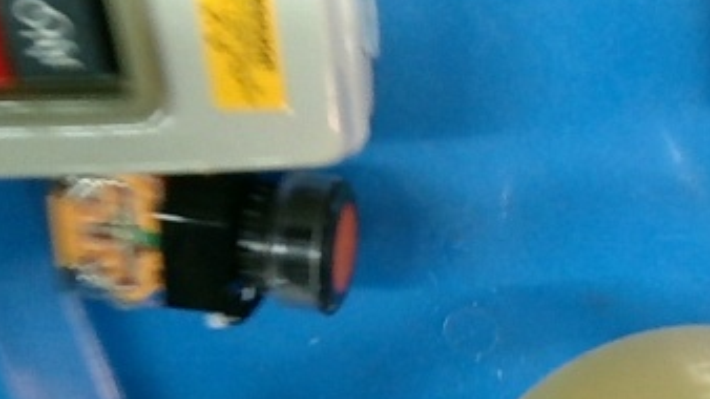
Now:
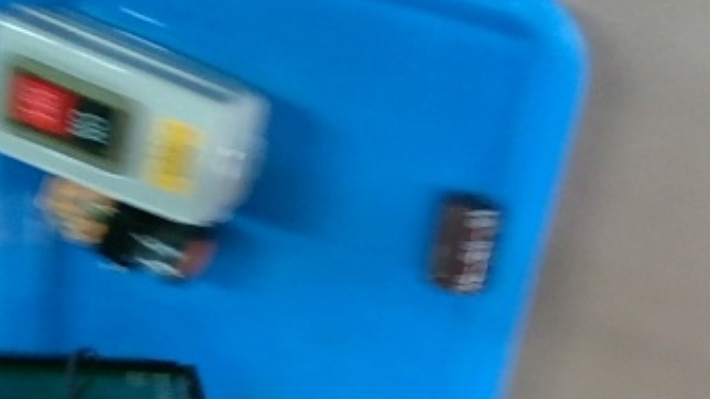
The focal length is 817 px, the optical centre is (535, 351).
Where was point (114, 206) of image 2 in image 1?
[162, 206]
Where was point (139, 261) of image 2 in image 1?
[246, 294]
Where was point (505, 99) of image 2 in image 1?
out of view
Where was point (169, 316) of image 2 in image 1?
[329, 371]
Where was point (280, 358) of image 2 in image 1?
[531, 364]
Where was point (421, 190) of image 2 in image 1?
out of view
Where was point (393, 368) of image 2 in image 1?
out of view
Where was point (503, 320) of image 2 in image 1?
out of view
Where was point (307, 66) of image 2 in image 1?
out of view
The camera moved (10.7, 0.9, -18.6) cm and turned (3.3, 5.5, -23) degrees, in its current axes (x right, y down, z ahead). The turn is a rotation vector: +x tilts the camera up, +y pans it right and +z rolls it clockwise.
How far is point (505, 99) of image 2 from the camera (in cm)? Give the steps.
Match in image 1: out of view, so can't triangulate
Estimated depth ≈ 37.2 cm
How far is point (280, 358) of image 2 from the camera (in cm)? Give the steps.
Match in image 1: (531, 364)
Lens distortion: small
With the camera's turn undone = (531, 364) rotated by (-3.3, -5.5, 23) degrees = (440, 392)
Disparity in x = 440 - 280 = 160 px
Pixels from centre = 440 - 535 = -95 px
Depth = (focal length * move right - pixels from centre * move ahead) / disparity = (817 * 10.7 - (-95) * (-18.6)) / 160 = (8741.9 - 1767) / 160 = 6974.9 / 160 = 43.6 cm
